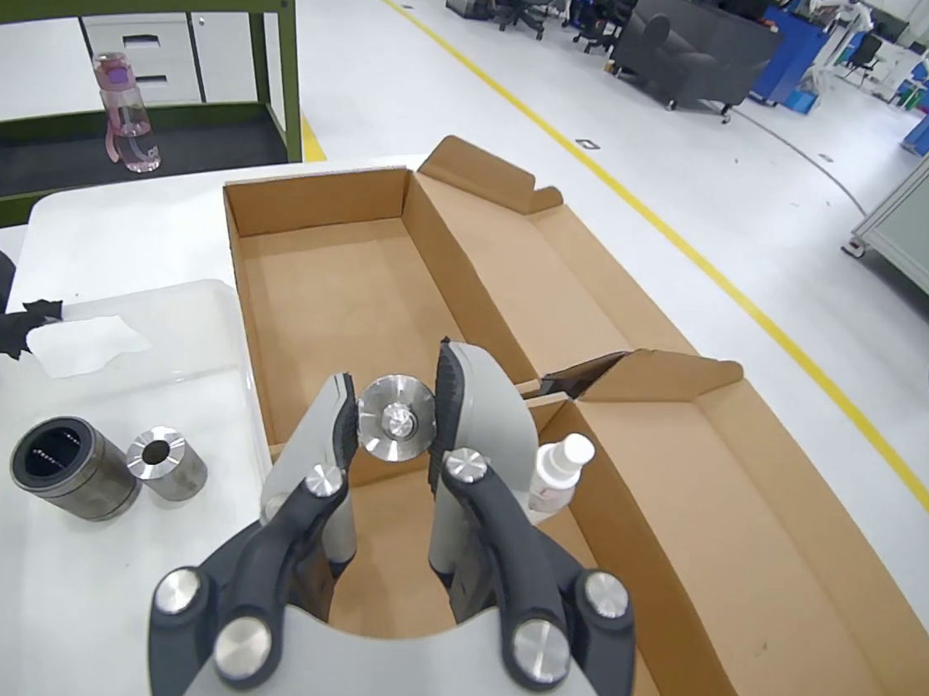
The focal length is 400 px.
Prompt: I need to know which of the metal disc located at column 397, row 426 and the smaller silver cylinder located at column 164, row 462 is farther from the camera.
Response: Probably the smaller silver cylinder.

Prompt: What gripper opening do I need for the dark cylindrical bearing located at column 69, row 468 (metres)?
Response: 0.06 m, roughly.

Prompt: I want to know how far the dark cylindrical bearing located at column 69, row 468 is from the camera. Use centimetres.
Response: Somewhere near 24 cm.

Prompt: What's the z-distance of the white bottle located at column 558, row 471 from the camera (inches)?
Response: Depth: 8 in.

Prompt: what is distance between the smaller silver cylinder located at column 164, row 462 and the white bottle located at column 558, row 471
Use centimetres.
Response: That's roughly 25 cm.

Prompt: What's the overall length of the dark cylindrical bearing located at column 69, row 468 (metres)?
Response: Best guess, 0.08 m.

